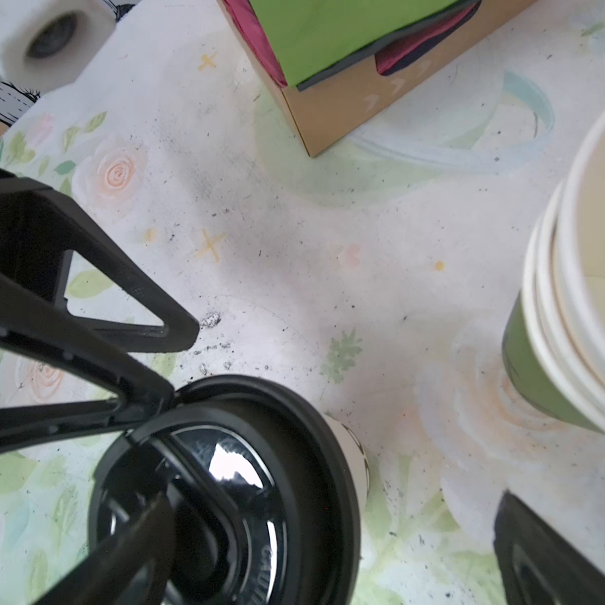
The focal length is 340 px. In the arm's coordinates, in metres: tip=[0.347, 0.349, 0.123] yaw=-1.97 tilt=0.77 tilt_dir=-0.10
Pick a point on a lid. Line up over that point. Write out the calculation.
Lid: pixel (237, 471)
Where the gripper would land: (335, 509)
Offset right in the picture ≈ -0.026 m
Offset up in the picture ≈ 0.011 m
Picture right, in the arm's axes = (cos(yaw), sin(yaw)) = (cos(-1.97), sin(-1.97)) = (-0.389, -0.921)
Picture up, in the arm's axes = (-sin(yaw), cos(yaw)) = (0.921, -0.389)
Move = offset right × picture right + offset up × picture up = -0.026 × (-0.389, -0.921) + 0.011 × (0.921, -0.389) = (0.020, 0.020) m
Goal = tip + move = (0.347, 0.349) + (0.020, 0.020) = (0.367, 0.369) m
Length of the move = √(0.020² + 0.020²) = 0.028 m
Lined up before moving (within 0.02 m)? 0.028 ≥ 0.02, so no
